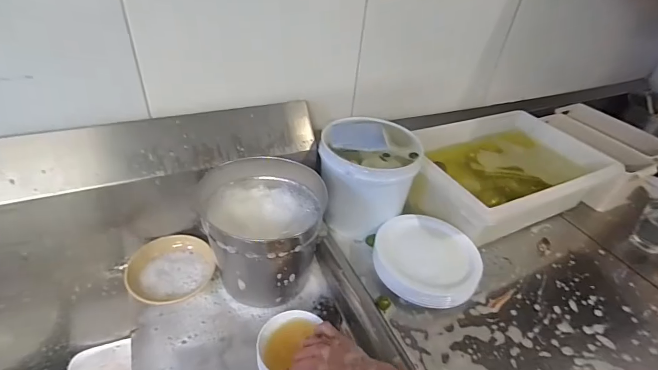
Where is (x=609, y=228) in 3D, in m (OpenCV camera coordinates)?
(0.655, 0.101, 0.857)

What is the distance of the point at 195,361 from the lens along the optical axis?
564mm

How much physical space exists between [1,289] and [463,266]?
78.0 centimetres

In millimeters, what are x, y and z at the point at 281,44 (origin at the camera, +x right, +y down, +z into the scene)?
(-86, -255, 668)

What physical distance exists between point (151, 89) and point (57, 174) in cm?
19.2

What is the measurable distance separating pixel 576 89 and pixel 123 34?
4.190 feet

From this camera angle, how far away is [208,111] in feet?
2.160

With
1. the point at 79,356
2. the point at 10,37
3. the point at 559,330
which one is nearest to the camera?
the point at 10,37

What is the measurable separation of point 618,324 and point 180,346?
0.736m

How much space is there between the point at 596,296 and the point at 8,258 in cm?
100.5

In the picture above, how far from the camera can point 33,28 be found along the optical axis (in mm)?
507

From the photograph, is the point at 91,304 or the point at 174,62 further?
the point at 91,304

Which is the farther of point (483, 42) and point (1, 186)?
point (483, 42)

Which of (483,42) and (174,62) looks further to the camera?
(483,42)

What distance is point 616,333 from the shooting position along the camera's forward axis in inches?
24.32

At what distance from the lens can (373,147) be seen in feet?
2.254

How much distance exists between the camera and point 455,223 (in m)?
0.716

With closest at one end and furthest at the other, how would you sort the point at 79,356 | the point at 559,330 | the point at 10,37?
the point at 10,37 → the point at 559,330 → the point at 79,356

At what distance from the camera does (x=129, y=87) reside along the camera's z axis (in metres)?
0.586

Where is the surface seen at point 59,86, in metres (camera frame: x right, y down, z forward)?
(-0.402, -0.146, 0.547)

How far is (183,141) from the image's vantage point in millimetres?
626

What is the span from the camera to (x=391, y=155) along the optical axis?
68.3cm

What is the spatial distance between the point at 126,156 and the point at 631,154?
1085mm
